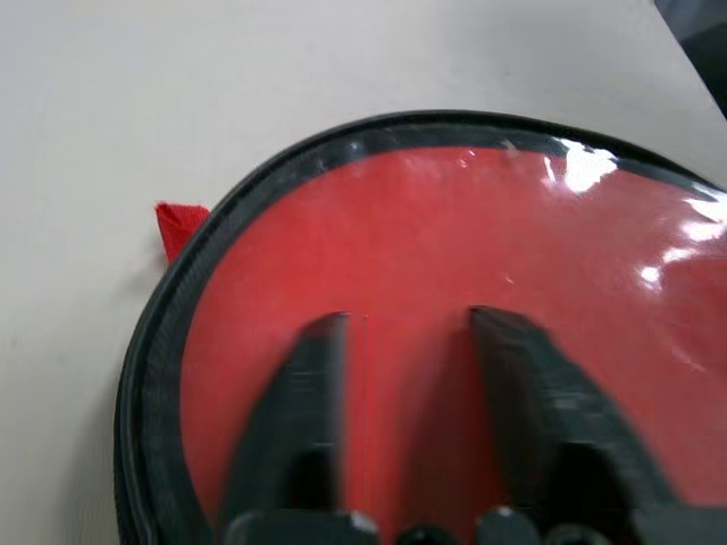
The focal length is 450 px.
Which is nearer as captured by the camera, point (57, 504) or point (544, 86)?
point (57, 504)

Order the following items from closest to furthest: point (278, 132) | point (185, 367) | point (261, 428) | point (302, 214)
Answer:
1. point (261, 428)
2. point (185, 367)
3. point (302, 214)
4. point (278, 132)

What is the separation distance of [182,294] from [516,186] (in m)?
0.098

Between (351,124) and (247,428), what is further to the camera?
(351,124)

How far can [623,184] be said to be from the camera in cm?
13.6

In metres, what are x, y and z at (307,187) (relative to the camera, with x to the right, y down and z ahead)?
(-0.016, -0.024, 0.123)

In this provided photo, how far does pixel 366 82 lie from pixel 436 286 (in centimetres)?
12.7

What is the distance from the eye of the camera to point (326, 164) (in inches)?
4.99

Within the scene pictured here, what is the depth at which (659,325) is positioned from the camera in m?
0.114

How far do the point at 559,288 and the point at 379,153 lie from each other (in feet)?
0.206

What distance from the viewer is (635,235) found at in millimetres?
127

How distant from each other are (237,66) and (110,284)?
125 millimetres

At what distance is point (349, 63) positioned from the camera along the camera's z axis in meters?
0.208

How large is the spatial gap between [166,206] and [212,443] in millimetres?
83

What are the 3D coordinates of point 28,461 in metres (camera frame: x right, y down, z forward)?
(-0.075, 0.042, 0.099)

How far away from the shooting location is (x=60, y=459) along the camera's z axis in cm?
10.0

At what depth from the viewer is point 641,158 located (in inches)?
5.63

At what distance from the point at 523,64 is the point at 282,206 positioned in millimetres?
162

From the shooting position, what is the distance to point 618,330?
0.371 ft

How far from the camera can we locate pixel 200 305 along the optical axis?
0.098 metres

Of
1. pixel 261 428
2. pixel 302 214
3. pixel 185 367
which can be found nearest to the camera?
pixel 261 428

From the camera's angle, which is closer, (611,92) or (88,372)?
(88,372)

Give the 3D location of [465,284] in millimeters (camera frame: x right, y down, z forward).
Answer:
(26, 3, 114)
